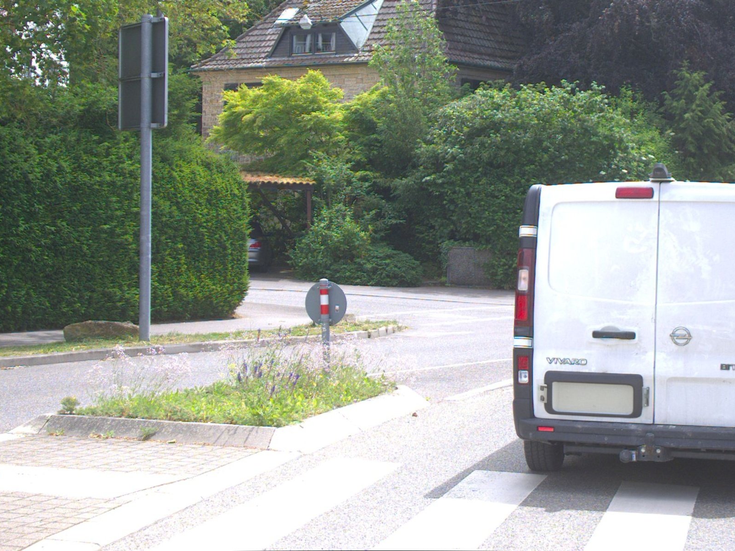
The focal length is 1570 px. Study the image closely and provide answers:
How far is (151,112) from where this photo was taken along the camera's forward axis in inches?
889

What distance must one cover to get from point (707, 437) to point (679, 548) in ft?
3.94

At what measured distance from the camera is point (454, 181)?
42498 mm

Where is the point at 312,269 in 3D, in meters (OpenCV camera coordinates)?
(-1.48, -0.16, 42.45)

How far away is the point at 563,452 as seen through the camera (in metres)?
9.97

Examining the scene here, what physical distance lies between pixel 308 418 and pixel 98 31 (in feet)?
37.5

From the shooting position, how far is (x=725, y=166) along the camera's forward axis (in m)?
45.6

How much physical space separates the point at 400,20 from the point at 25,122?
28875 mm

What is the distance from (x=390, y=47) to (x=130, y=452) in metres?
37.3

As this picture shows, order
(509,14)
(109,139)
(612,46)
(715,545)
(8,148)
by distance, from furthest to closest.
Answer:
(509,14) → (612,46) → (109,139) → (8,148) → (715,545)

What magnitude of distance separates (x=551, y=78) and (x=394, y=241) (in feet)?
30.7

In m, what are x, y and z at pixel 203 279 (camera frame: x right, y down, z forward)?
(-2.89, 0.07, 27.72)

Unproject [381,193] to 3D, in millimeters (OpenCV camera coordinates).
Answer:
(404, -2414, 46364)

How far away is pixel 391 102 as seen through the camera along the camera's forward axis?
44.7 metres

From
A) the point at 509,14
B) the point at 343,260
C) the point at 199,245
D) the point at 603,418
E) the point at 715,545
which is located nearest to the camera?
the point at 715,545

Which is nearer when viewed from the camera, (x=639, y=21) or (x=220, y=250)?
(x=220, y=250)

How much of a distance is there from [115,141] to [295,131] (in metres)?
19.7

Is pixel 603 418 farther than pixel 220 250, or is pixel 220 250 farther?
pixel 220 250

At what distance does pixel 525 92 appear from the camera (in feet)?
149

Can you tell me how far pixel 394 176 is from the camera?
4508cm

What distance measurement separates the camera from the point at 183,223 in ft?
89.4

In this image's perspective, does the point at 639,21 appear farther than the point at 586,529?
Yes

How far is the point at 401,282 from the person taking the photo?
42.1 metres
